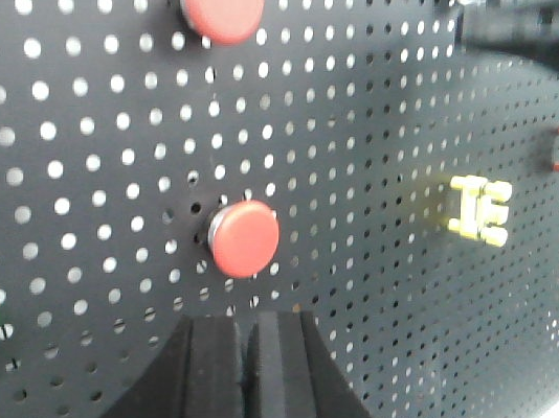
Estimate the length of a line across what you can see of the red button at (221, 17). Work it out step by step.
Real size ≈ 3.4 cm
Endpoints: (186, 17), (261, 17)
Apparent size = 261 - 186 = 75 px
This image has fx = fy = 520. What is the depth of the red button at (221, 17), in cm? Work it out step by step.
Depth = focal length × real size / apparent size = 520 × 3.4 / 75 = 23.6 cm
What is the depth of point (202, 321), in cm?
10.7
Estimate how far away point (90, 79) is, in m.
0.21
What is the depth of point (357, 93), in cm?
30.5
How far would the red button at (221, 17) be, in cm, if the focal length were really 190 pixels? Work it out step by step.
Depth = focal length × real size / apparent size = 190 × 3.4 / 75 = 8.6 cm
